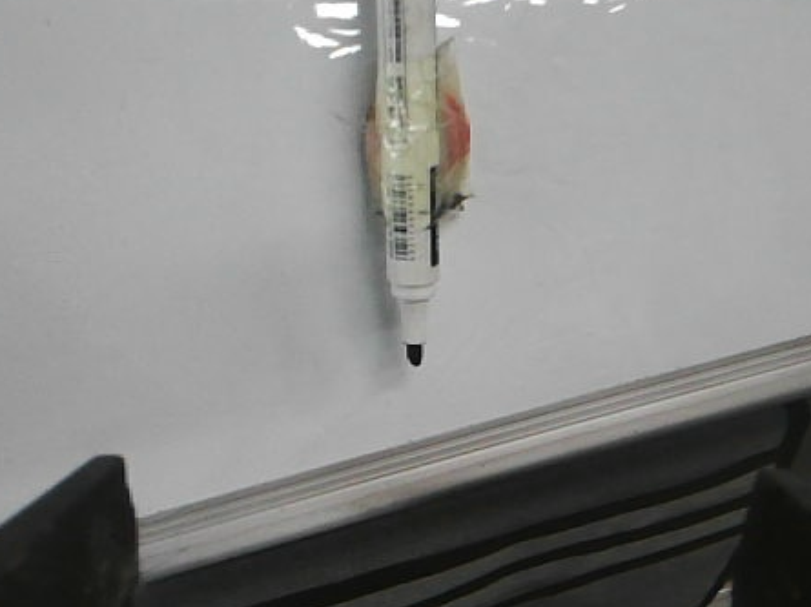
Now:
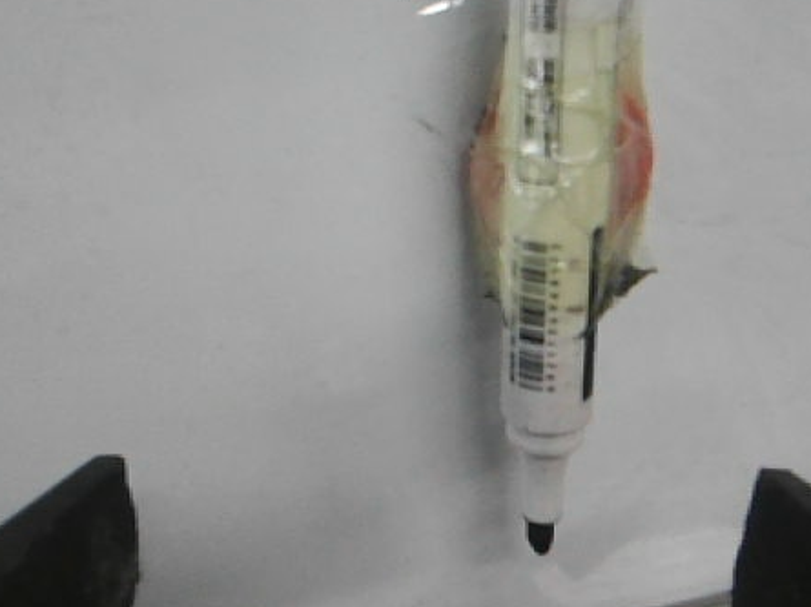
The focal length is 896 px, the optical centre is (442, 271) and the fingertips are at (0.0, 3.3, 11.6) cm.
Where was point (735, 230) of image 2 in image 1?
[525, 177]
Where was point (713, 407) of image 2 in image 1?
[523, 286]
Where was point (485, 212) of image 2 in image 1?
[373, 163]
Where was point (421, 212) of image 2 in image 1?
[337, 169]
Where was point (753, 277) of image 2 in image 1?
[539, 205]
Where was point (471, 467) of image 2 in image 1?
[376, 325]
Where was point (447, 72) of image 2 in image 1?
[351, 86]
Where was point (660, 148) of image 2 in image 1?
[474, 128]
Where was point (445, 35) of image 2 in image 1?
[349, 65]
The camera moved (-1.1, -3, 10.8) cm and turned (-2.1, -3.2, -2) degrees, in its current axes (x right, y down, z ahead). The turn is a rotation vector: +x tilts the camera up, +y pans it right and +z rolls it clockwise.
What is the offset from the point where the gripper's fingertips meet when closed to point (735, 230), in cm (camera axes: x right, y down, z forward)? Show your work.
In image 1: (525, 177)
Lens distortion: small
Without the rotation = (525, 177) rotated by (2.1, 3.2, 2) degrees = (580, 147)
Disparity in x = 580 - 735 = -155 px
Pixels from centre = 580 - 442 = 138 px
Depth = (focal length * move right - pixels from centre * move ahead) / disparity = (896 * (-1.1) - 138 * 10.8) / (-155) = (-985.6 - 1490.4) / (-155) = -2476 / (-155) = 16.0 cm
Right of the camera = (x - centre x) * depth / focal length = (735 - 442) * 16.0 / 896 = 5.2 cm
Down from the camera = (y - centre y) * depth / focal length = (230 - 271) * 16.0 / 896 = -0.7 cm
Offset = (right, down, depth) - fingertips = (5.2, -0.7, 16.0) - (0.0, 3.3, 11.6) = (5.2, -4.0, 4.4) cm
Would closing now pinch that exact spot? no
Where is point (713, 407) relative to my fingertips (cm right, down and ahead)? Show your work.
In image 1: (523, 286)
Lens distortion: small
Without the rotation = (523, 286) rotated by (2.1, 3.2, 2) degrees = (574, 257)
Disparity in y = 257 - 407 = -150 px
Pixels from centre = 257 - 271 = -14 px
Depth = (focal length * move down - pixels from centre * move ahead) / disparity = (896 * (-3) - (-14) * 10.8) / (-150) = (-2688 - (-151.2)) / (-150) = -2536.8 / (-150) = 16.9 cm
Right of the camera = (x - centre x) * depth / focal length = (713 - 442) * 16.9 / 896 = 5.1 cm
Down from the camera = (y - centre y) * depth / focal length = (407 - 271) * 16.9 / 896 = 2.6 cm
Offset = (right, down, depth) - fingertips = (5.1, 2.6, 16.9) - (0.0, 3.3, 11.6) = (5.1, -0.7, 5.3) cm
Would closing now pinch that exact spot? no
